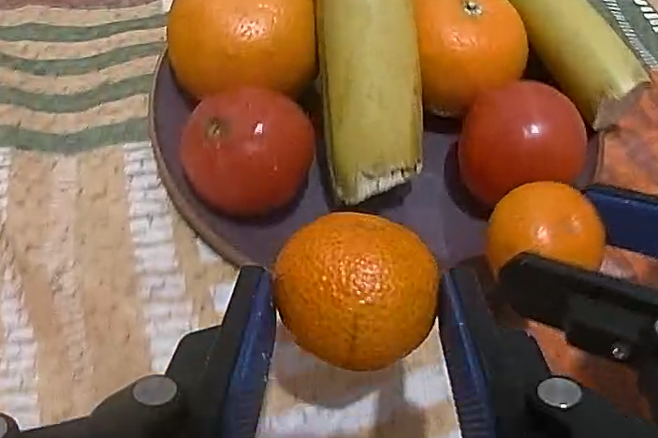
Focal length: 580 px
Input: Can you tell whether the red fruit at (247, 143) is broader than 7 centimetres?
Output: No
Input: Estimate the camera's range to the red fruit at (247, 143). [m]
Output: Around 0.186 metres
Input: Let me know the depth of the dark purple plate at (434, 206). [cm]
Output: Around 22.5 centimetres
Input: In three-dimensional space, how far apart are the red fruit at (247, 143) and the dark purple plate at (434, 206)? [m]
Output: Around 0.081 metres
